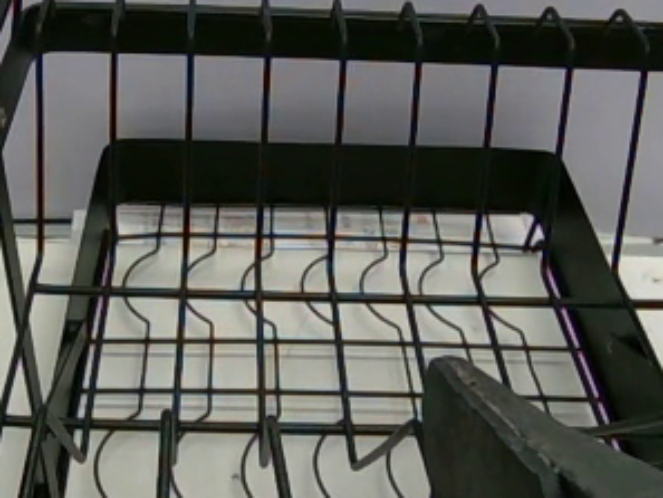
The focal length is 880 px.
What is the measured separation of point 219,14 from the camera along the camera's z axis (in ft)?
0.93

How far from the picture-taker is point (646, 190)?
61.4 cm

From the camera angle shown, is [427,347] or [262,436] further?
[427,347]

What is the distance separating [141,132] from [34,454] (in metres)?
0.25

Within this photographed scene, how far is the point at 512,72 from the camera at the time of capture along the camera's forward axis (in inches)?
21.45

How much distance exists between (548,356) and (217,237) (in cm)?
20.6

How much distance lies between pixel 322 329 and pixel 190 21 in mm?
255

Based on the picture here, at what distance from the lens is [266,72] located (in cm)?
45.5

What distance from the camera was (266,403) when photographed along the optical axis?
0.46 metres

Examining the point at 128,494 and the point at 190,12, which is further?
the point at 128,494

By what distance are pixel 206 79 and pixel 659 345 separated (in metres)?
0.31

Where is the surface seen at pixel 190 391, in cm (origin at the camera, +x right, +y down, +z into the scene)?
(-7.4, 7.5, 45.3)

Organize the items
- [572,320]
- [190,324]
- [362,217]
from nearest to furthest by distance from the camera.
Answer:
[190,324], [572,320], [362,217]

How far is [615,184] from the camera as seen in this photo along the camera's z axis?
605 millimetres

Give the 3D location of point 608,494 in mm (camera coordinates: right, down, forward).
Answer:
(26, 24, 87)

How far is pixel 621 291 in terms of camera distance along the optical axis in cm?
48.2

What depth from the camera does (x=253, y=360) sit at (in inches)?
18.78

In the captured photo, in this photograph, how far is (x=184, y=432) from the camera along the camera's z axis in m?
0.44

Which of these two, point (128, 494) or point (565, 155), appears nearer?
point (128, 494)

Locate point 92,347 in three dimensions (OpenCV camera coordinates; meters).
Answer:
(-0.130, 0.054, 0.467)

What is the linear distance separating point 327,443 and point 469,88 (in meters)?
0.24

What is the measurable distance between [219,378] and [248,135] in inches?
6.43

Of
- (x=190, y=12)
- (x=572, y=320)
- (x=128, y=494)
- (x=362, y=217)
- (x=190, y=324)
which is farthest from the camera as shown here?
(x=362, y=217)
